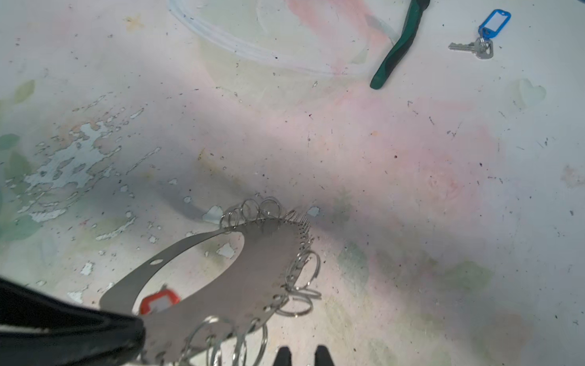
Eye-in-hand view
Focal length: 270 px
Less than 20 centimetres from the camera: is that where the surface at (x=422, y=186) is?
No
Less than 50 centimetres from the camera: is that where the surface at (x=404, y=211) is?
Yes
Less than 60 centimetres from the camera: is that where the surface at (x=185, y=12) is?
Yes
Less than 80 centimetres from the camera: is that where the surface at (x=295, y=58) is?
Yes
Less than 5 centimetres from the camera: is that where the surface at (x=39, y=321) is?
No
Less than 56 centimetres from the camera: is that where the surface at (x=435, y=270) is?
Yes
